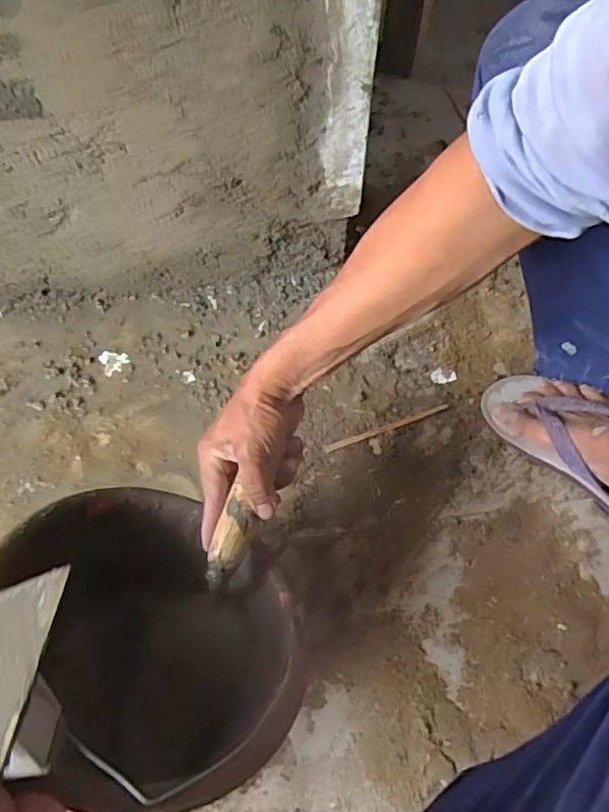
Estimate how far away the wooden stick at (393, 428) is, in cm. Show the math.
Edges: (323, 451), (449, 406)
Physical size ≈ 15.2 cm
Apparent size = √((449 - 323)² + (451 - 406)²) = 134 px
Focal length ≈ 590 px
Depth = focal length · physical size / apparent size = 590 · 15.2 / 134 = 66.9 cm
